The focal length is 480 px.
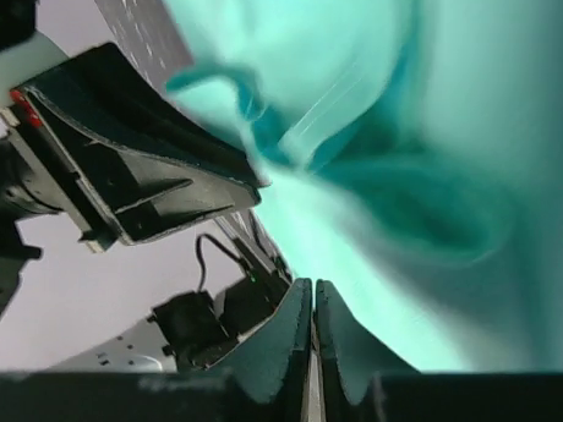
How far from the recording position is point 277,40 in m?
0.15

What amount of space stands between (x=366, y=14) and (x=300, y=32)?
0.109ft

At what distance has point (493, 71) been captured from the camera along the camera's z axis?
86 mm

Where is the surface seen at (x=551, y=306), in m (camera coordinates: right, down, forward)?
(0.065, 0.023, 0.109)

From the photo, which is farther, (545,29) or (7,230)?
(7,230)

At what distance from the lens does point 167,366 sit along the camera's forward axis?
541 mm

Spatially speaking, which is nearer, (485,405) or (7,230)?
(485,405)

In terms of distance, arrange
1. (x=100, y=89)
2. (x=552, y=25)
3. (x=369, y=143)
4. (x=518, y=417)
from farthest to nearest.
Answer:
1. (x=100, y=89)
2. (x=369, y=143)
3. (x=552, y=25)
4. (x=518, y=417)

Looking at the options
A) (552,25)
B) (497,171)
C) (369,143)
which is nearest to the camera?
(552,25)

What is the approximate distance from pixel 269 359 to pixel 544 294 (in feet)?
0.23

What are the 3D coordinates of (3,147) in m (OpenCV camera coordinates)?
(-0.164, -0.037, 0.295)

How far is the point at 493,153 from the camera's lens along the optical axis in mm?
97

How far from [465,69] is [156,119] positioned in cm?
20.8

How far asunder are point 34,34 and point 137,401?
294 mm

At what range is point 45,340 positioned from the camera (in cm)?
84.4

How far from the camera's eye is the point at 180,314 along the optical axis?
0.57 metres

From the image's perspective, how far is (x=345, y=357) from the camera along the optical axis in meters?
0.08

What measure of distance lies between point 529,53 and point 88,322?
90.2cm

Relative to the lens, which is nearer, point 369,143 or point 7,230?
point 369,143

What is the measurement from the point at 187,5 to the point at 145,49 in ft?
0.95

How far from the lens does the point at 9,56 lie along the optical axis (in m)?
0.26

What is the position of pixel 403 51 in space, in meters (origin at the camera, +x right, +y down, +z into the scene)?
(0.026, -0.034, 0.101)

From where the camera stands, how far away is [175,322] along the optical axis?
0.57m
